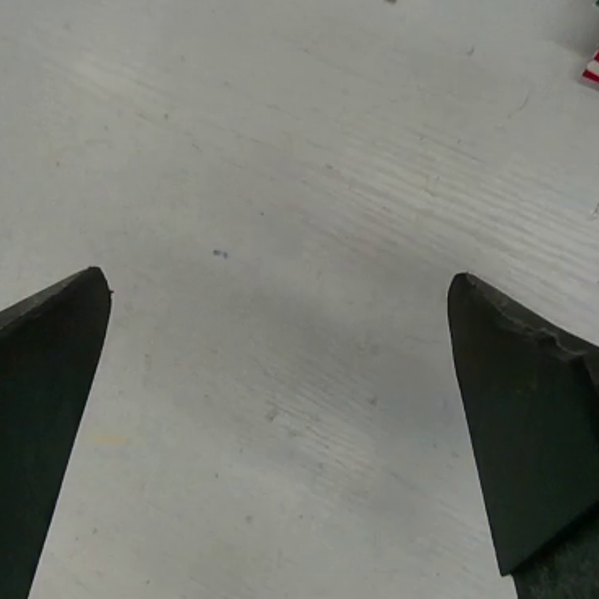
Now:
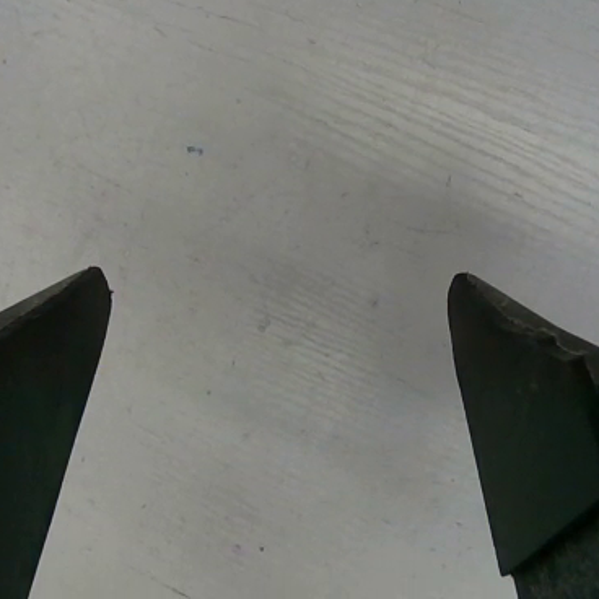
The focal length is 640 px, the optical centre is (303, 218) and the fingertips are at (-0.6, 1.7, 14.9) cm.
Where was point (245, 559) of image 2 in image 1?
out of view
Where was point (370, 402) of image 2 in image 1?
[365, 495]
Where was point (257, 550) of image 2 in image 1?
out of view
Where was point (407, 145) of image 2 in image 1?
[409, 263]
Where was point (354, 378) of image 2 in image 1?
[351, 471]
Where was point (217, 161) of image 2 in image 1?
[239, 265]
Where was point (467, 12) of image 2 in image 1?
[465, 151]
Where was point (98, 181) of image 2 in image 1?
[132, 275]
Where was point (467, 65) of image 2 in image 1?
[464, 197]
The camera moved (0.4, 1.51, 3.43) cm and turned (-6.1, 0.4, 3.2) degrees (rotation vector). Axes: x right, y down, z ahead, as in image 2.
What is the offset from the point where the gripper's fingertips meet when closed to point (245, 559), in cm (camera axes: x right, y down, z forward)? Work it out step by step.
Match in image 1: out of view, so can't triangulate
Depth ≈ 27.3 cm
Right of the camera ≈ -2.5 cm
Down from the camera ≈ 14.7 cm
From the fingertips = (right, down, depth) - fingertips = (-2.5, 14.7, 27.3) - (-0.6, 1.7, 14.9) = (-1.9, 13.0, 12.4) cm
If I closed now, would that point be between the fingertips? no
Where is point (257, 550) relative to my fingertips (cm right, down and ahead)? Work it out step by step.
Match in image 1: out of view, so can't triangulate
Depth ≈ 27.2 cm
Right of the camera ≈ -1.9 cm
Down from the camera ≈ 14.3 cm
From the fingertips = (right, down, depth) - fingertips = (-1.9, 14.3, 27.2) - (-0.6, 1.7, 14.9) = (-1.3, 12.6, 12.3) cm
If I closed now, would that point be between the fingertips? no
